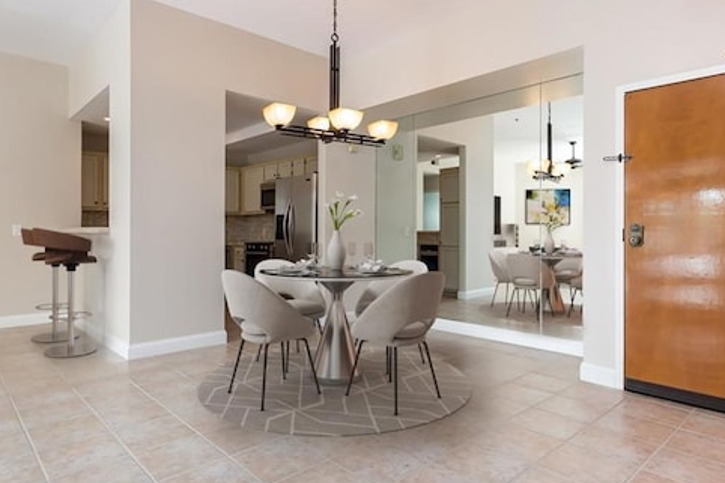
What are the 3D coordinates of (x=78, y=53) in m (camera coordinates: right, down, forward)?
(-3.25, -2.16, 5.17)

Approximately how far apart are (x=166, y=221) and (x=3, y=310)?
2750 mm

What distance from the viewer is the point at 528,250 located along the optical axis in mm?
4844

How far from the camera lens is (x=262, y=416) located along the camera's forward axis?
8.95ft

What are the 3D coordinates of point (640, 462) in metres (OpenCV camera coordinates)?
(1.34, 1.07, 2.24)

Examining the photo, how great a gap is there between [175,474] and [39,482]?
22.6 inches

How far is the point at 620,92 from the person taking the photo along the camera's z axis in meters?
3.25

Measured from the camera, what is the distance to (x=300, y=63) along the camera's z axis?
5146 mm

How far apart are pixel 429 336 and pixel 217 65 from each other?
11.7 ft

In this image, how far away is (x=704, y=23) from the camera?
2.89 metres

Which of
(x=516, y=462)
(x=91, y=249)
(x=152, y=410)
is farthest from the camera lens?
(x=91, y=249)

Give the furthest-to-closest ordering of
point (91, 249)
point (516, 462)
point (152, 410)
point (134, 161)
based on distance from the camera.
point (91, 249)
point (134, 161)
point (152, 410)
point (516, 462)

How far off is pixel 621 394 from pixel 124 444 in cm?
314

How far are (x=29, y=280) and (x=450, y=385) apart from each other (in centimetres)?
509

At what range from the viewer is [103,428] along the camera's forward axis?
2.57 meters

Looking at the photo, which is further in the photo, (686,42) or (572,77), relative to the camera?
(572,77)

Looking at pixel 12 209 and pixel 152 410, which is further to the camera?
pixel 12 209

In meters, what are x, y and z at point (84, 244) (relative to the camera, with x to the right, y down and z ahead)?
(-2.58, 0.03, 4.22)

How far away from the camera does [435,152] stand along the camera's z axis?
19.0ft

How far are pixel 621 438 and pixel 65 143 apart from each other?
639 centimetres

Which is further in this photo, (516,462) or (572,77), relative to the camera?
(572,77)

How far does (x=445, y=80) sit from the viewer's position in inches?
172

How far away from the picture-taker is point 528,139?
15.5 ft
